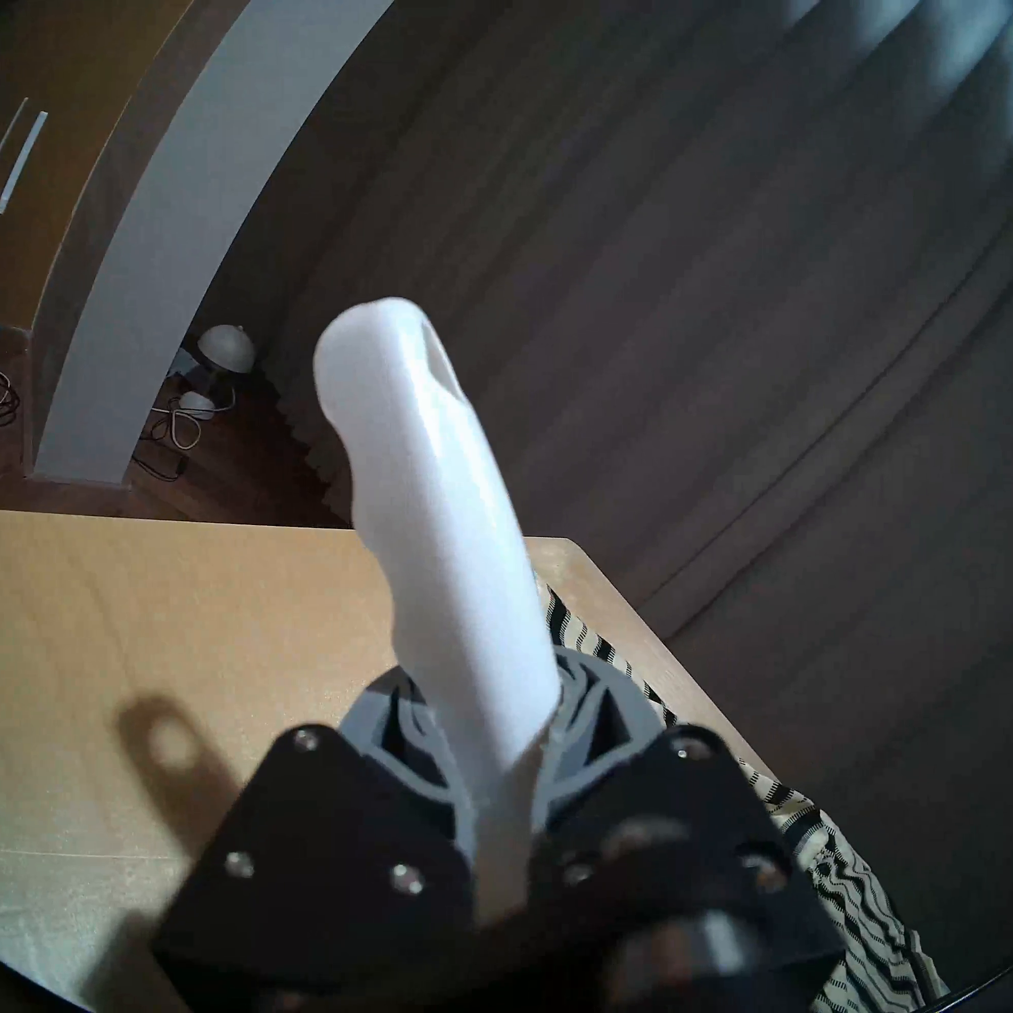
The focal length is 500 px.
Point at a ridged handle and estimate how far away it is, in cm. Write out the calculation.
Location: (441, 538)
Edges: (364, 304), (514, 766)
Span in pixels = √((514 - 364)² + (766 - 304)²) = 486 px
True span ≈ 9.1 cm
Depth = focal length × true span / span in pixels = 500 × 9.1 / 486 = 9.4 cm
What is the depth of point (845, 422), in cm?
89.5
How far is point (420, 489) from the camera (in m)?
0.090
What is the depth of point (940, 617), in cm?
79.5
